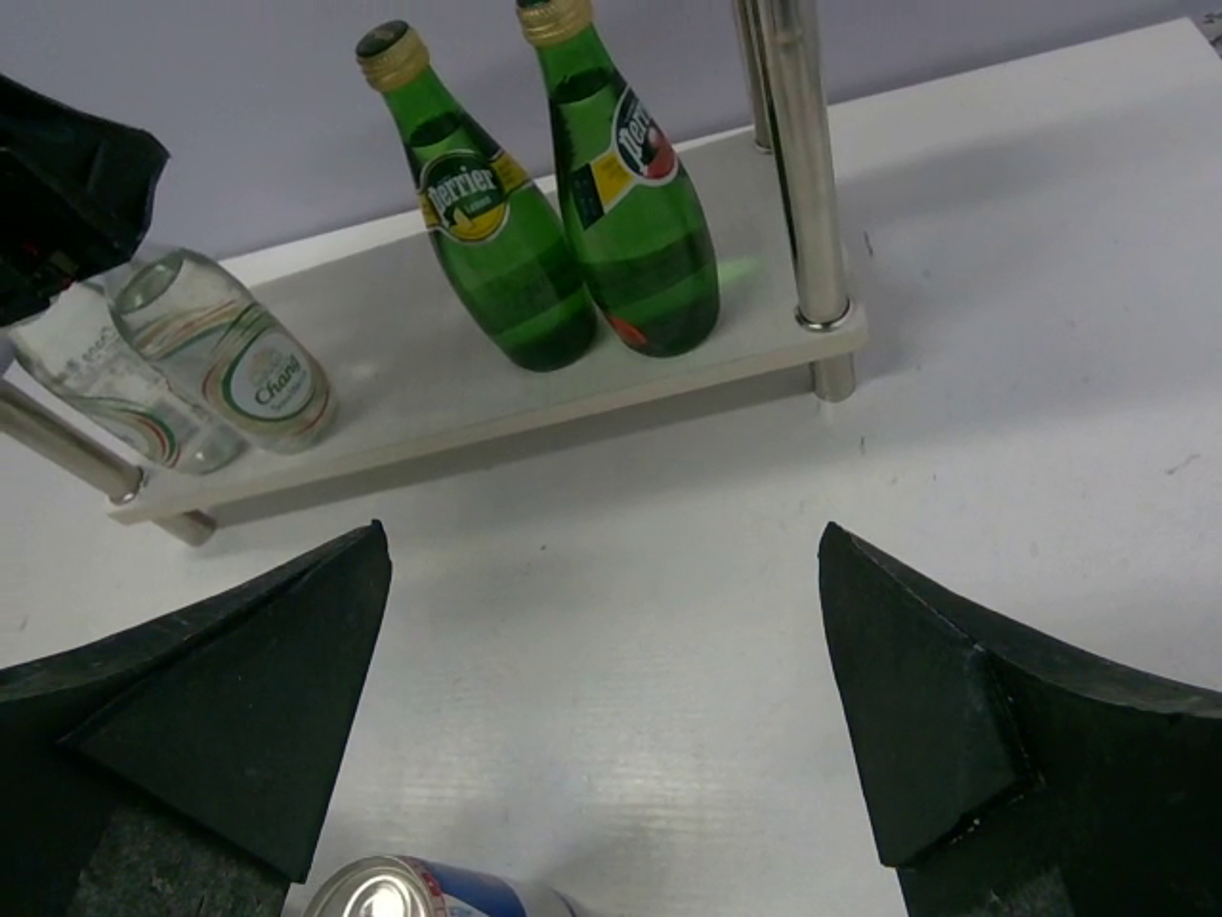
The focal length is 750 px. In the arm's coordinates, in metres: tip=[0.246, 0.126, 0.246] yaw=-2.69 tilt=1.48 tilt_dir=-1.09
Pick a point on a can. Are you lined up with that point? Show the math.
Can: at (379, 887)
Going straight down, the gripper lands at: (794, 785)
Offset right in the image: about -0.116 m
Offset up in the image: about -0.049 m
Image right, in the arm's axes = (cos(yaw), sin(yaw)) = (cos(-2.69), sin(-2.69)) = (-0.900, -0.436)
Image up, in the arm's axes = (-sin(yaw), cos(yaw)) = (0.436, -0.900)
Move = offset right * image right + offset up * image up = -0.116 * (-0.900, -0.436) + (-0.049) * (0.436, -0.900) = (0.083, 0.095) m
New position = tip + move = (0.246, 0.126) + (0.083, 0.095) = (0.329, 0.221) m
Distance to move = sqrt(0.083^2 + 0.095^2) = 0.126 m
Lined up (within 0.02 m)? 0.126 >= 0.02, so no
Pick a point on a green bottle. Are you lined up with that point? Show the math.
Green bottle: at (506, 258)
Going straight down, the gripper lands at: (794, 785)
Offset right in the image: about -0.090 m
Offset up in the image: about 0.218 m
Image right, in the arm's axes = (cos(yaw), sin(yaw)) = (cos(-2.69), sin(-2.69)) = (-0.900, -0.436)
Image up, in the arm's axes = (-sin(yaw), cos(yaw)) = (0.436, -0.900)
Move = offset right * image right + offset up * image up = -0.090 * (-0.900, -0.436) + 0.218 * (0.436, -0.900) = (0.176, -0.157) m
New position = tip + move = (0.246, 0.126) + (0.176, -0.157) = (0.422, -0.031) m
Distance to move = sqrt(0.176^2 + (-0.157)^2) = 0.236 m
Lined up (within 0.02 m)? 0.236 >= 0.02, so no
